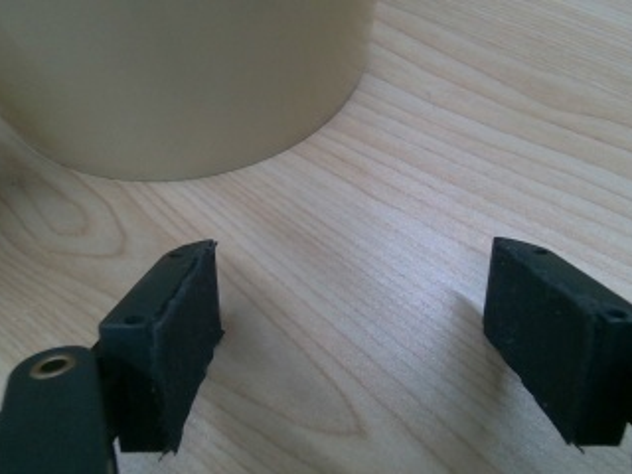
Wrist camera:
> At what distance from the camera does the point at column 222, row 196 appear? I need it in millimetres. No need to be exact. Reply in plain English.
128 millimeters or so.
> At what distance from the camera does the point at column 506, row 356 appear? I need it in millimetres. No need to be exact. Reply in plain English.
91 millimeters or so.
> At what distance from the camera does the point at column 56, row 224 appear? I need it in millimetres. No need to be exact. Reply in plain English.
123 millimeters or so.
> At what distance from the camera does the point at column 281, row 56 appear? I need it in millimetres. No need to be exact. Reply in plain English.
109 millimeters or so.
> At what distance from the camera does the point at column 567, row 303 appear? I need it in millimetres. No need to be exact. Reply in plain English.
65 millimeters or so.
